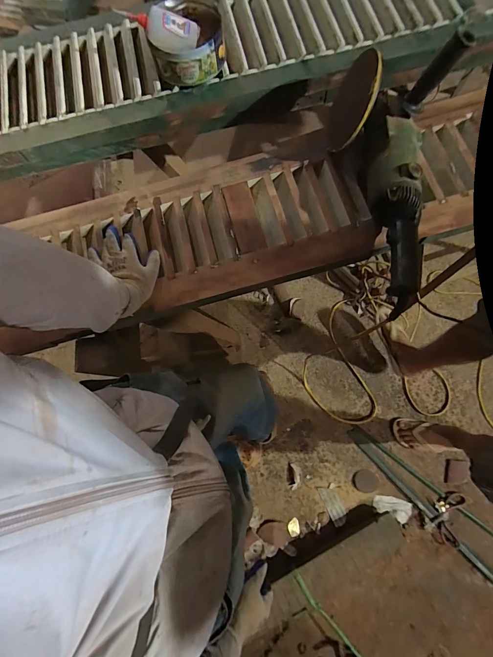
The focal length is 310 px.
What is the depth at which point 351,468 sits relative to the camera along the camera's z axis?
3.860 ft

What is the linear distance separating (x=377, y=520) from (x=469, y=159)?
1.094 metres

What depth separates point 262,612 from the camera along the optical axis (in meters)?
0.468

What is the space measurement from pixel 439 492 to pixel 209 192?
1286 millimetres

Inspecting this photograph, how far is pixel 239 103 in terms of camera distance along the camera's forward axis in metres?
0.658

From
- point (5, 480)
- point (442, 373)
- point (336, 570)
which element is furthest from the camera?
point (442, 373)

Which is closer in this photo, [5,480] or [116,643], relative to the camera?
[5,480]

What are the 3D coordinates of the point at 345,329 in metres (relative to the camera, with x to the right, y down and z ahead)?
(0.415, 0.003, 1.311)

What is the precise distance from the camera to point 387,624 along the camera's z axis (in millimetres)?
1051

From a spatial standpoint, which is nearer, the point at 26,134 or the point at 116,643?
the point at 116,643

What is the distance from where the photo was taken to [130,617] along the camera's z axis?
241mm

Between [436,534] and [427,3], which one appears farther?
[436,534]

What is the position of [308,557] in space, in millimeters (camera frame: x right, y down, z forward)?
(213, 784, 1066)

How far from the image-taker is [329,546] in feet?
3.486

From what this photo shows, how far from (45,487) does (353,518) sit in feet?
4.048

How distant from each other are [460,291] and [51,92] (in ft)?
5.098

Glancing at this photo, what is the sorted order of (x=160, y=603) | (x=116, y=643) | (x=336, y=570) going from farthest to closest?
(x=336, y=570) → (x=160, y=603) → (x=116, y=643)

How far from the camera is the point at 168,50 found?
1.925ft

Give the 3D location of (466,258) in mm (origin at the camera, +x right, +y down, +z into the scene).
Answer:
(713, -227, 1007)

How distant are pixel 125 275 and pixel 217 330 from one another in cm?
55.9

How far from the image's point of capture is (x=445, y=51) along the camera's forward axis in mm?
470

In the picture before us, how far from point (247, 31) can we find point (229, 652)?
1.091 metres

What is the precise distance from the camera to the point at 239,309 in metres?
1.349
